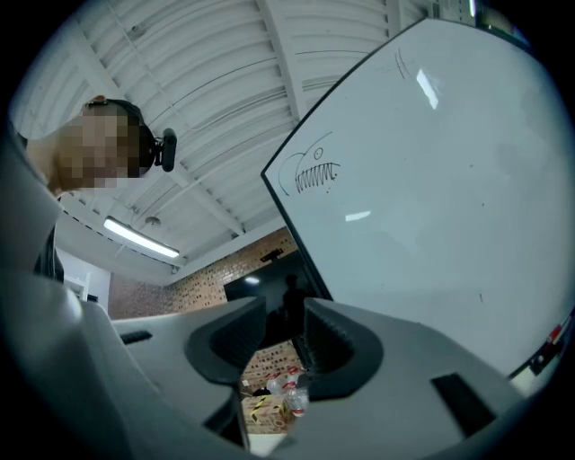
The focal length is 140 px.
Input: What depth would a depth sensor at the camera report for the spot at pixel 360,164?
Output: 261 millimetres.
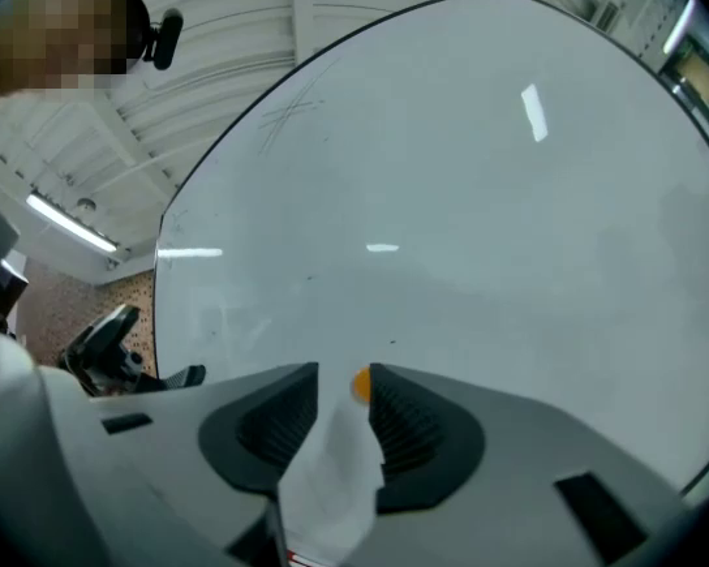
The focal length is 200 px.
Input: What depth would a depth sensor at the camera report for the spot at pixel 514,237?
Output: 125 millimetres.
